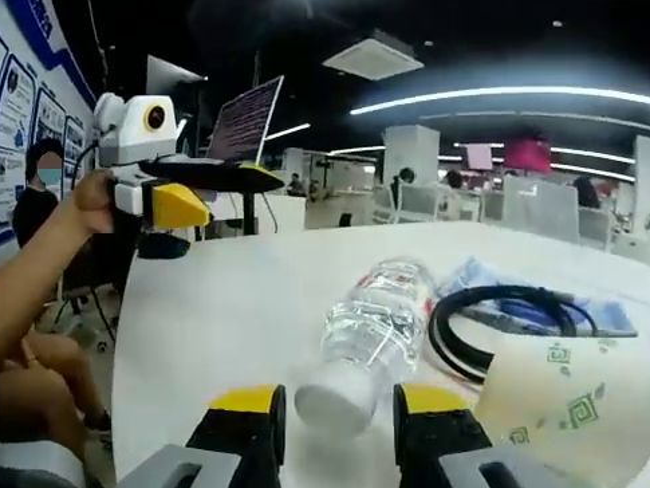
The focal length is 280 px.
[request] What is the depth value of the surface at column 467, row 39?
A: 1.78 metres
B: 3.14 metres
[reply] A: 1.78 metres
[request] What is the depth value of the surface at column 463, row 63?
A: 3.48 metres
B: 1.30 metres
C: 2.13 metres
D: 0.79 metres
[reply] C: 2.13 metres
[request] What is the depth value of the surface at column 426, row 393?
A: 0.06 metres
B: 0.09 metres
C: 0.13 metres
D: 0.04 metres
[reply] B: 0.09 metres
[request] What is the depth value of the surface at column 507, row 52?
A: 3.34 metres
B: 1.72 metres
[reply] B: 1.72 metres
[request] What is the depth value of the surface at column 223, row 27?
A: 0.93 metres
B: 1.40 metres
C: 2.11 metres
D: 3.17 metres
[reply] C: 2.11 metres
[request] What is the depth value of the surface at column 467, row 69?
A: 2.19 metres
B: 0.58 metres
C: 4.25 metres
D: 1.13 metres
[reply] A: 2.19 metres
